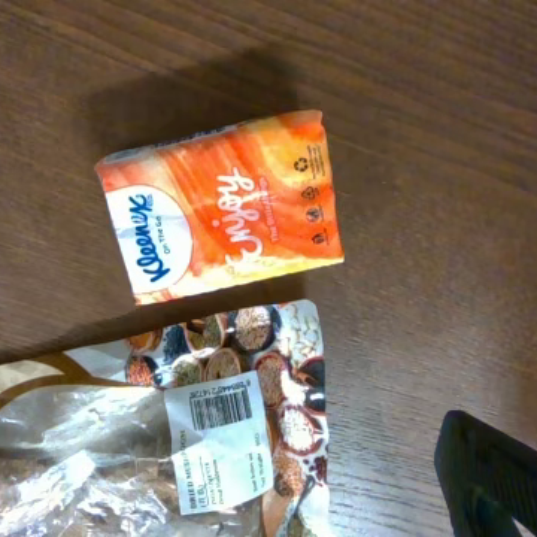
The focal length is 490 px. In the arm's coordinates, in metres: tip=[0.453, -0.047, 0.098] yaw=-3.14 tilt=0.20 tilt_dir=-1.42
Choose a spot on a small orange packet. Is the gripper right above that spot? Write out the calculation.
Small orange packet: at (220, 196)
Spot straight below the gripper: (208, 288)
Gap right in the image ~ 0.004 m
Gap up in the image ~ 0.040 m
Image right, in the arm's axes = (cos(yaw), sin(yaw)) = (cos(-3.14), sin(-3.14)) = (-1.000, -0.002)
Image up, in the arm's axes = (-sin(yaw), cos(yaw)) = (0.002, -1.000)
Move = gap right * image right + gap up * image up = 0.004 * (-1.000, -0.002) + 0.040 * (0.002, -1.000) = (-0.004, -0.040) m
New position = tip + move = (0.453, -0.047) + (-0.004, -0.040) = (0.449, -0.087) m
Distance to move = sqrt((-0.004)**2 + (-0.040)**2) = 0.040 m
Lined up (within 0.02 m)? 0.040 >= 0.02, so no
